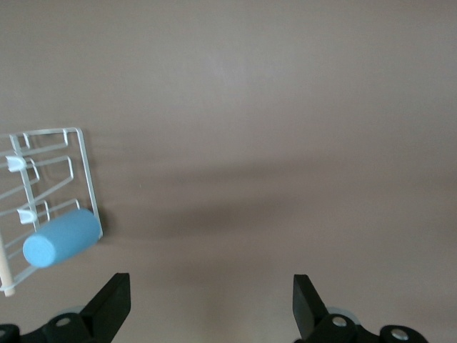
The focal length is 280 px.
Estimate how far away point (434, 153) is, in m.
0.538
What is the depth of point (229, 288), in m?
0.608
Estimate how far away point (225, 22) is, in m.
0.486
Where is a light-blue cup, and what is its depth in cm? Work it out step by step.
Position in the image: (64, 237)
Edges: (52, 220), (70, 256)
Size in the image = sqrt((70 - 52)^2 + (256 - 220)^2) = 40 px
Real size ≈ 6.9 cm
Distance from the camera = focal length * real size / size in the image = 280 * 6.9 / 40 = 48.3 cm
